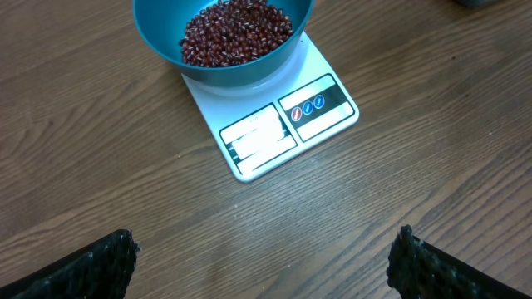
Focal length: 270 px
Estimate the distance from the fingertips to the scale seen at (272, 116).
0.210 meters
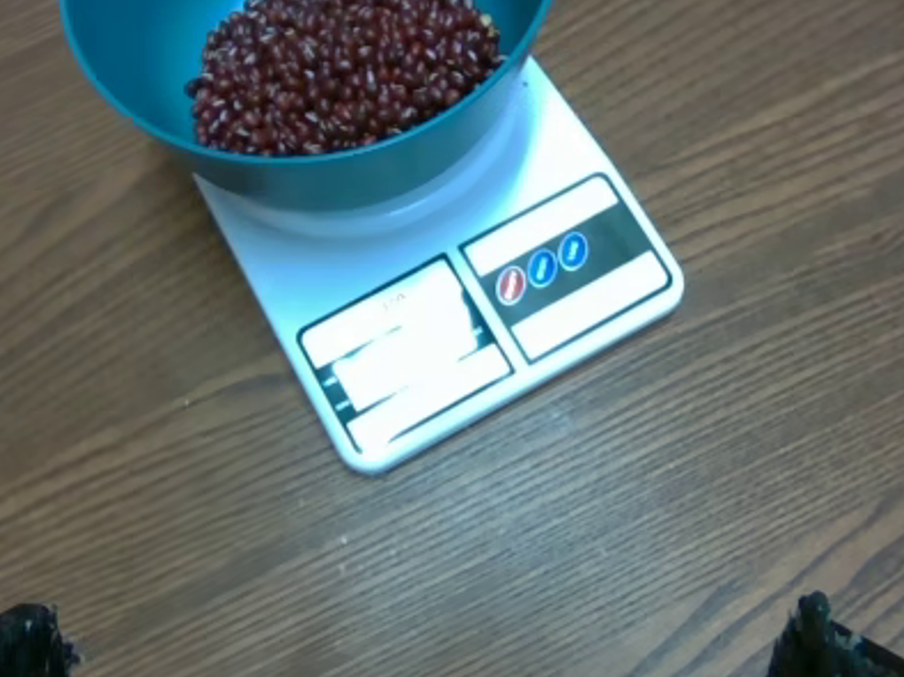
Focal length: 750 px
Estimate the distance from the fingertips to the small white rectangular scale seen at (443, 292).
0.210 meters
